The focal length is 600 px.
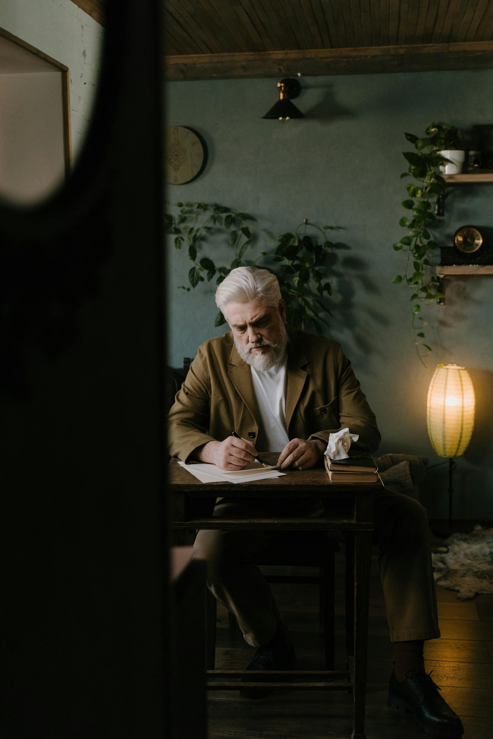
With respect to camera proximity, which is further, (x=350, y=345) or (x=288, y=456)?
(x=350, y=345)

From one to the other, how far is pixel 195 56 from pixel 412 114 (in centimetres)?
136

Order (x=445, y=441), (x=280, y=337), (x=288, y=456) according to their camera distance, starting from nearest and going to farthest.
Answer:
(x=288, y=456) < (x=280, y=337) < (x=445, y=441)

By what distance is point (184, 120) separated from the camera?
387cm

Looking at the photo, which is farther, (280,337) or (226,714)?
(280,337)

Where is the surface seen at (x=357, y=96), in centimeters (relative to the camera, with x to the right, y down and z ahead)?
(68, -168, 366)

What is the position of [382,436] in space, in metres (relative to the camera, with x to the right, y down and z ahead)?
(0.88, 0.43, 3.88)

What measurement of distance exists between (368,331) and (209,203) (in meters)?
1.33

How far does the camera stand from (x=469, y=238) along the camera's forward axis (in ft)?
11.9

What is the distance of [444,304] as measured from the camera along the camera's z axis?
3.72 meters

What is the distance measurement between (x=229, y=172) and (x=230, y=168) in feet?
0.08

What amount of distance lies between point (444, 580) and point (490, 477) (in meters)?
1.07

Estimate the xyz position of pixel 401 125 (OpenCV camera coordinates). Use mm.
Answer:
(947, -1488, 3637)

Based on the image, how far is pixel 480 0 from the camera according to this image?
284 centimetres

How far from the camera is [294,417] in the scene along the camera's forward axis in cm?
225

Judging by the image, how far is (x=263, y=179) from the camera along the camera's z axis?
382 centimetres

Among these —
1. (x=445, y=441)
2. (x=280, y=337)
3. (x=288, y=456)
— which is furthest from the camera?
(x=445, y=441)

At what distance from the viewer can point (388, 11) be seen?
2980 mm

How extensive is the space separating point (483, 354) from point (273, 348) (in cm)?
200

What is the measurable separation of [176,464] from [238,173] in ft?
7.95

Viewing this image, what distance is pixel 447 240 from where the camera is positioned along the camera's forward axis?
3680mm

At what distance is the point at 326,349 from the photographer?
7.70ft

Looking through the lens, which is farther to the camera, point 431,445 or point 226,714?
point 431,445
